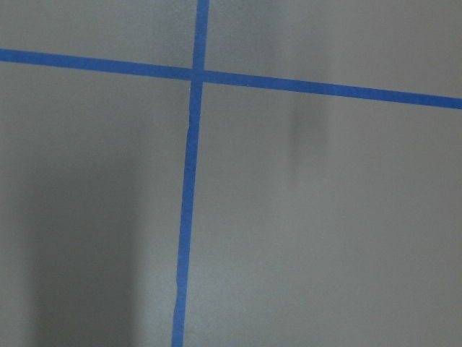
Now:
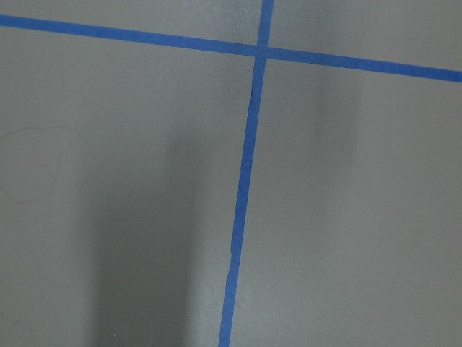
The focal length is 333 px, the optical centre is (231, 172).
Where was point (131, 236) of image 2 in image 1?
[67, 275]
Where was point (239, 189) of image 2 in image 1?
[181, 220]
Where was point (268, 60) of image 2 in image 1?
[205, 83]
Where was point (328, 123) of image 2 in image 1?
[268, 147]
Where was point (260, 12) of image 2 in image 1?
[195, 33]
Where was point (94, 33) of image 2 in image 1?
[11, 58]
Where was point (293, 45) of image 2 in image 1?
[230, 67]
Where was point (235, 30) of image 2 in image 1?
[169, 53]
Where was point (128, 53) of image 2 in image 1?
[51, 79]
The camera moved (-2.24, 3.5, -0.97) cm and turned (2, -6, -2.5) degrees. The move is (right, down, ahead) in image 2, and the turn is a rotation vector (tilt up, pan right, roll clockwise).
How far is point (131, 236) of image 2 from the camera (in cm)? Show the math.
In image 1: (67, 275)
Lens distortion: small
With the camera's turn undone = (67, 275) rotated by (-2, 6, 2.5) degrees = (103, 277)
Shift in y = 277 - 236 = 41 px
Pixels from centre = 277 - 172 = 105 px
Depth = (focal length * move down - pixels from centre * move ahead) / shift = (333 * 3.5 - 105 * (-0.97)) / 41 = (1165.5 - (-101.85)) / 41 = 1267.35 / 41 = 30.9 cm
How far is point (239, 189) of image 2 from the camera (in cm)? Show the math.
In image 1: (181, 220)
Lens distortion: small
With the camera's turn undone = (181, 220) rotated by (-2, 6, 2.5) degrees = (214, 230)
Shift in y = 230 - 189 = 41 px
Pixels from centre = 230 - 172 = 58 px
Depth = (focal length * move down - pixels from centre * move ahead) / shift = (333 * 3.5 - 58 * (-0.97)) / 41 = (1165.5 - (-56.26)) / 41 = 1221.76 / 41 = 29.8 cm
